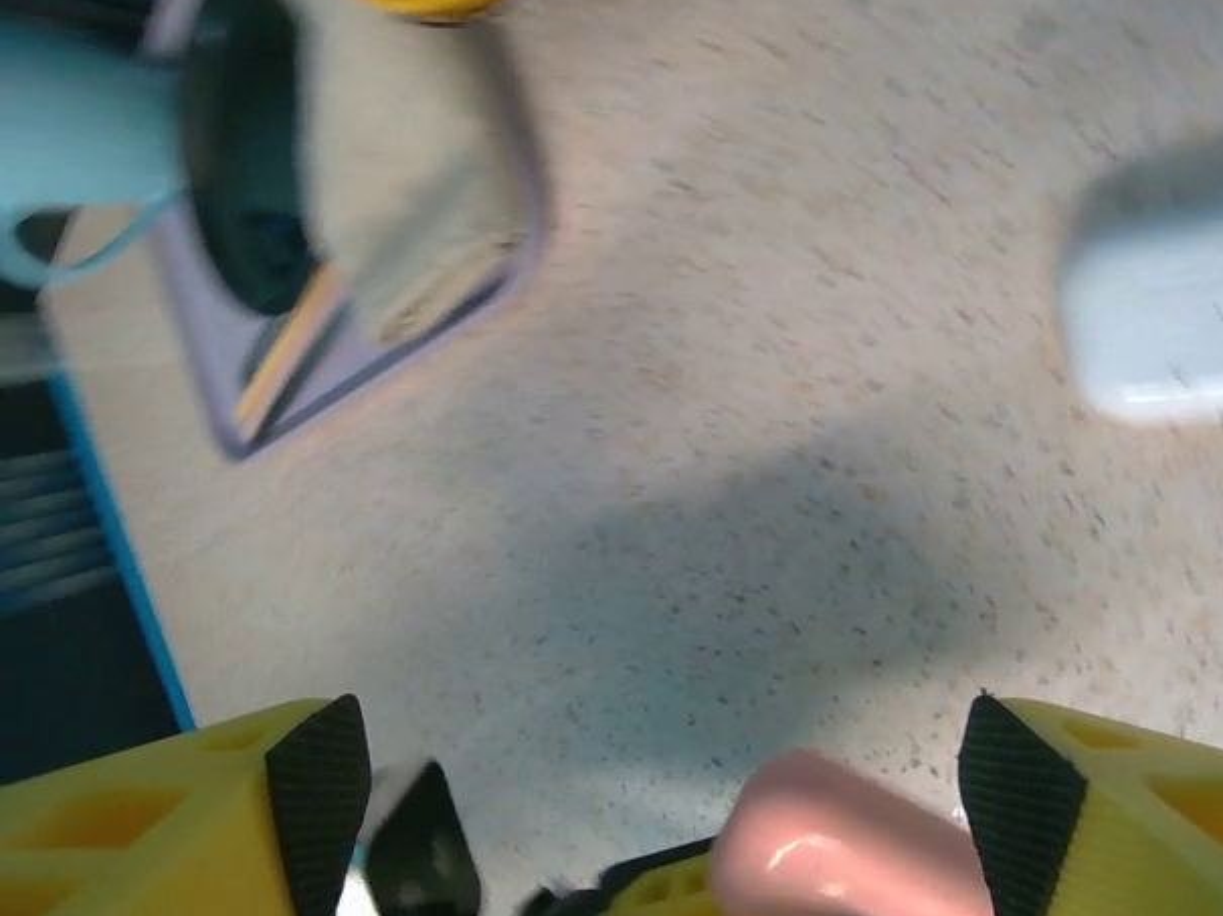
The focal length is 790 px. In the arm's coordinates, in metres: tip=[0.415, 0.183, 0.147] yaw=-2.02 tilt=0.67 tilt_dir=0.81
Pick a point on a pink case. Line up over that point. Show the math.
Pink case: pixel (848, 852)
Going straight down, the gripper lands at: (996, 458)
Error right in the picture ≈ 0.000 m
Error up in the picture ≈ -0.061 m
Picture right, in the arm's axes = (cos(yaw), sin(yaw)) = (cos(-2.02), sin(-2.02)) = (-0.434, -0.901)
Picture up, in the arm's axes = (-sin(yaw), cos(yaw)) = (0.901, -0.434)
Move = error right × picture right + error up × picture up = 0.000 × (-0.434, -0.901) + (-0.061) × (0.901, -0.434) = (-0.055, 0.026) m
New position = tip + move = (0.415, 0.183) + (-0.055, 0.026) = (0.360, 0.209) m
Distance to move = √((-0.055)² + 0.026²) = 0.061 m
Lined up before the move (within 0.02 m)? 0.061 ≥ 0.02, so no
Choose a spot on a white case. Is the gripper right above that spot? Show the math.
White case: pixel (1183, 294)
Going straight down, the gripper lands at: (996, 458)
Error right in the picture ≈ 0.037 m
Error up in the picture ≈ 0.046 m
Picture right, in the arm's axes = (cos(yaw), sin(yaw)) = (cos(-2.02), sin(-2.02)) = (-0.434, -0.901)
Picture up, in the arm's axes = (-sin(yaw), cos(yaw)) = (0.901, -0.434)
Move = error right × picture right + error up × picture up = 0.037 × (-0.434, -0.901) + 0.046 × (0.901, -0.434) = (0.025, -0.053) m
New position = tip + move = (0.415, 0.183) + (0.025, -0.053) = (0.440, 0.130) m
Distance to move = √(0.025² + (-0.053)²) = 0.059 m
Lined up (within 0.02 m)? 0.059 ≥ 0.02, so no
